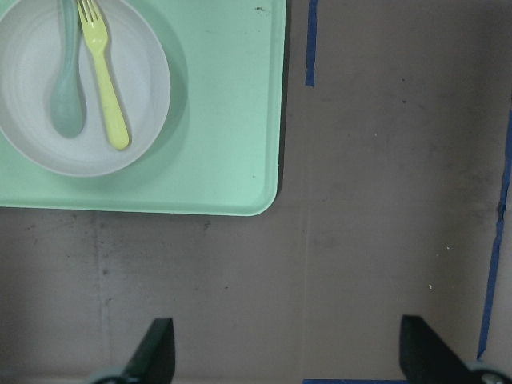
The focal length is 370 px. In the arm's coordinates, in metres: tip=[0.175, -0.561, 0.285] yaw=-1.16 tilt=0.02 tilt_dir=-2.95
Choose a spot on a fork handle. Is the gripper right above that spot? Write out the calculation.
Fork handle: pixel (118, 135)
Going straight down, the gripper lands at: (269, 214)
Gap right in the image ≈ -0.169 m
Gap up in the image ≈ 0.095 m
Image right, in the arm's axes = (cos(yaw), sin(yaw)) = (cos(-1.16), sin(-1.16)) = (0.399, -0.917)
Image up, in the arm's axes = (-sin(yaw), cos(yaw)) = (0.917, 0.399)
Move = gap right × image right + gap up × image up = -0.169 × (0.399, -0.917) + 0.095 × (0.917, 0.399) = (0.020, 0.193) m
Target = tip + move = (0.175, -0.561) + (0.020, 0.193) = (0.195, -0.368) m
Distance to move = √(0.020² + 0.193²) = 0.194 m
Lined up (within 0.02 m)? 0.194 ≥ 0.02, so no
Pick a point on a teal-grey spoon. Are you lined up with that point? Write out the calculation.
Teal-grey spoon: pixel (66, 107)
Going straight down, the gripper lands at: (269, 214)
Gap right in the image ≈ -0.227 m
Gap up in the image ≈ 0.128 m
Image right, in the arm's axes = (cos(yaw), sin(yaw)) = (cos(-1.16), sin(-1.16)) = (0.399, -0.917)
Image up, in the arm's axes = (-sin(yaw), cos(yaw)) = (0.917, 0.399)
Move = gap right × image right + gap up × image up = -0.227 × (0.399, -0.917) + 0.128 × (0.917, 0.399) = (0.027, 0.259) m
Target = tip + move = (0.175, -0.561) + (0.027, 0.259) = (0.202, -0.302) m
Distance to move = √(0.027² + 0.259²) = 0.260 m
Lined up (within 0.02 m)? 0.260 ≥ 0.02, so no
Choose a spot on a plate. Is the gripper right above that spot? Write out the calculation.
Plate: pixel (30, 28)
Going straight down, the gripper lands at: (269, 214)
Gap right in the image ≈ -0.254 m
Gap up in the image ≈ 0.212 m
Image right, in the arm's axes = (cos(yaw), sin(yaw)) = (cos(-1.16), sin(-1.16)) = (0.399, -0.917)
Image up, in the arm's axes = (-sin(yaw), cos(yaw)) = (0.917, 0.399)
Move = gap right × image right + gap up × image up = -0.254 × (0.399, -0.917) + 0.212 × (0.917, 0.399) = (0.093, 0.318) m
Target = tip + move = (0.175, -0.561) + (0.093, 0.318) = (0.268, -0.243) m
Distance to move = √(0.093² + 0.318²) = 0.331 m
Lined up (within 0.02 m)? 0.331 ≥ 0.02, so no
